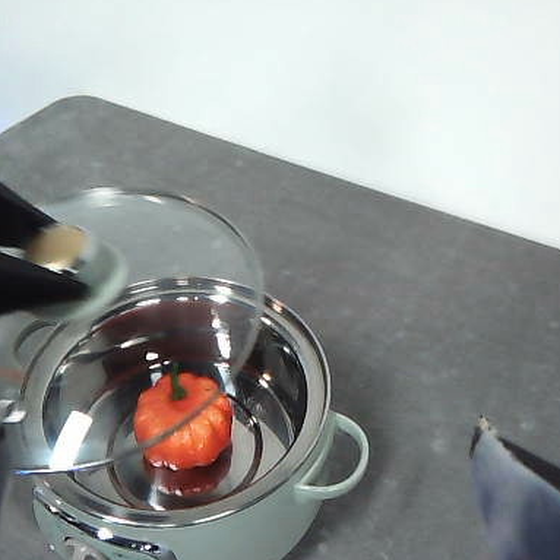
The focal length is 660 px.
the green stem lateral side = left
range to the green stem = 54.5 cm
